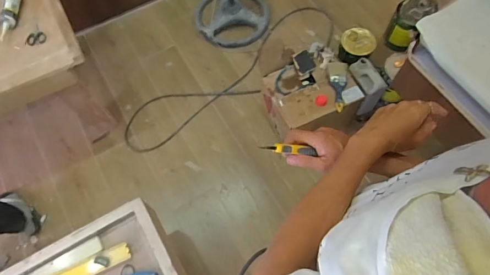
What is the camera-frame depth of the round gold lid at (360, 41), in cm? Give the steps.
Edge pixels: (340, 41), (376, 41)
Actual size across the view ≈ 17.4 cm
Size in pixels = 376 - 340 = 36 px
Focal length ≈ 350 px
Distance from the camera = focal length · actual size / size in pixels = 350 · 17.4 / 36 = 169.2 cm
